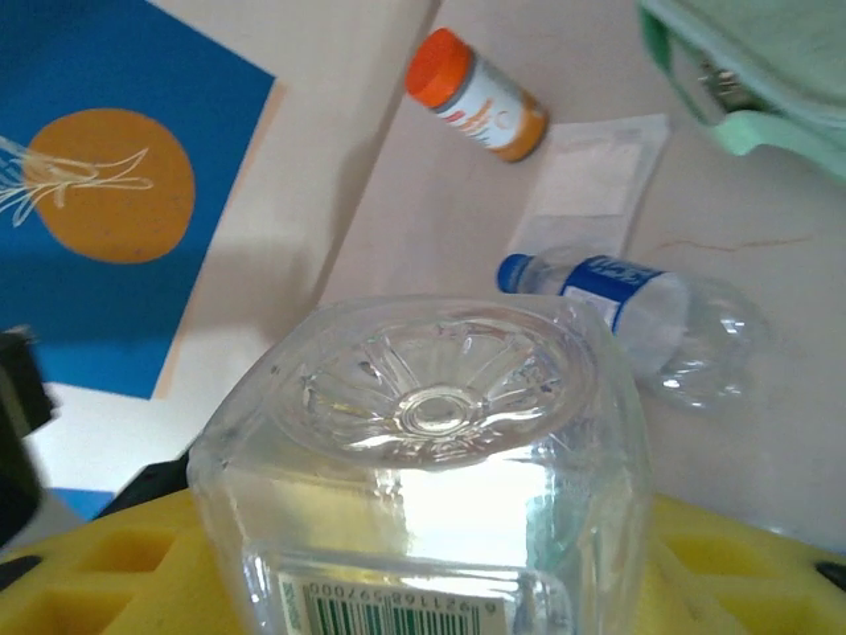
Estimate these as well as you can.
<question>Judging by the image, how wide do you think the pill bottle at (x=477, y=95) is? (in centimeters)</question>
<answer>5.2 cm</answer>
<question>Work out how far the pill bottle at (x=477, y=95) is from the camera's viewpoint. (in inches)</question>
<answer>14.5 in</answer>
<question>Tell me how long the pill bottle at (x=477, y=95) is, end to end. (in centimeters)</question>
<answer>11.7 cm</answer>
